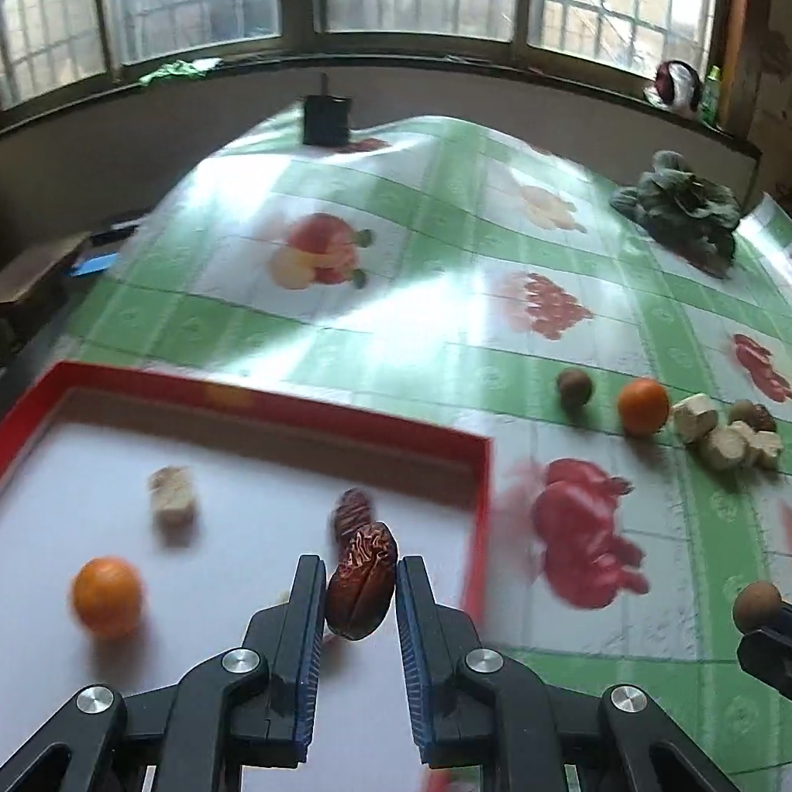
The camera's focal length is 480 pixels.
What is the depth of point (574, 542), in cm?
21.8
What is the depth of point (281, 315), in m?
0.327
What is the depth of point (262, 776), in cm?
14.8
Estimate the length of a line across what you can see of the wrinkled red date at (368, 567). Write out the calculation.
Real size: about 3.2 cm
Edges: (344, 637), (384, 524)
Size in pixels = sqrt((384 - 344)^2 + (637 - 524)^2) = 120 px
